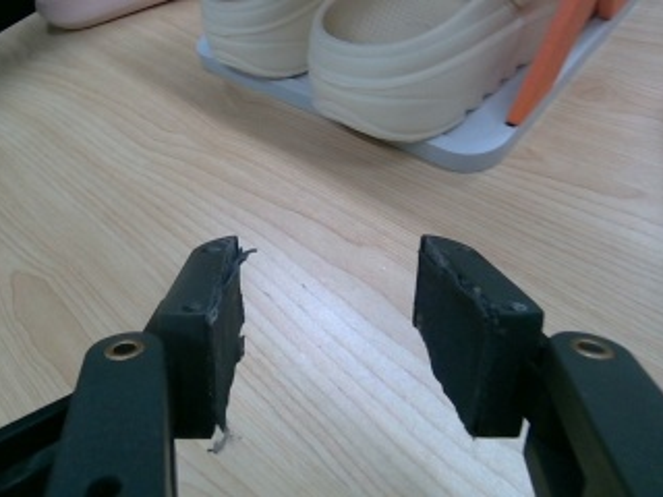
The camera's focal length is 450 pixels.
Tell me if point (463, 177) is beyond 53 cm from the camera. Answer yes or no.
no
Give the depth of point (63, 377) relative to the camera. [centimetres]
19.8 cm
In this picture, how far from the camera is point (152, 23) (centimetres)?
38.9 cm
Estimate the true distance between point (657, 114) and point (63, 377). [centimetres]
32.1 cm
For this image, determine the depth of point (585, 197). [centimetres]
21.9 cm
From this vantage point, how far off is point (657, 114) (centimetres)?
24.4 cm
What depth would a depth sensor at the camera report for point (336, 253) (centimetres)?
21.9 cm
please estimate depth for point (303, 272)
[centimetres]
21.5 cm
